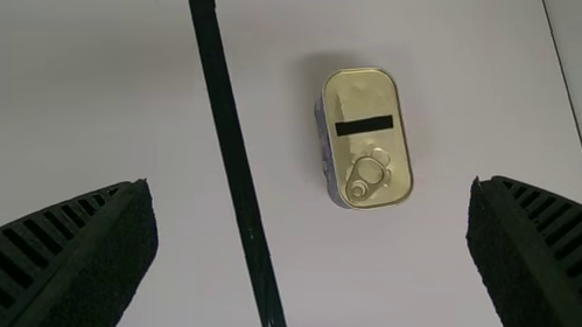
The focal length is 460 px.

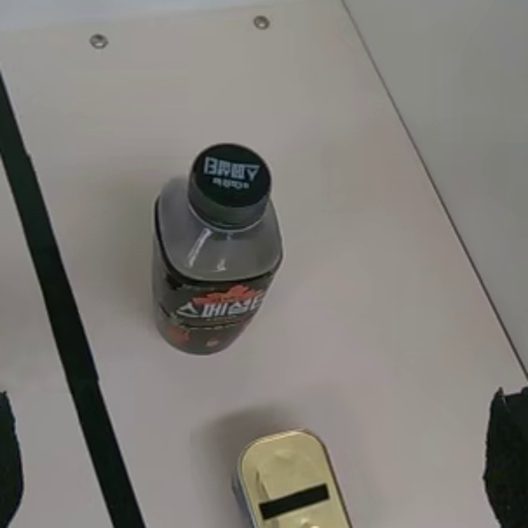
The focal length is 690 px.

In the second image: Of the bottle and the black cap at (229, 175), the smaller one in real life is the black cap.
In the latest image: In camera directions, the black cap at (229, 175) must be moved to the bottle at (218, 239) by 7 millimeters to the left, 28 millimeters down and 17 millimeters forward.
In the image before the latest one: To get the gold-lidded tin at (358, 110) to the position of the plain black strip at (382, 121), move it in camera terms 17 millimeters to the right, 8 millimeters down and 3 millimeters forward.
